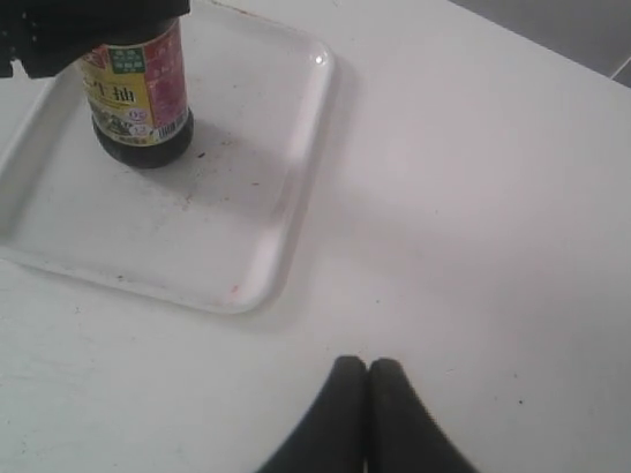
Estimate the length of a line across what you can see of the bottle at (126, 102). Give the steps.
Physical size ≈ 5.9 cm
Edges: (93, 111), (184, 88)
Apparent size = sqrt((184 - 93)^2 + (111 - 88)^2) = 94 px
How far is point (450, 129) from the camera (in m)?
0.514
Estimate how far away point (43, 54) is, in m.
0.256
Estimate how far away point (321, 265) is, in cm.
43.1
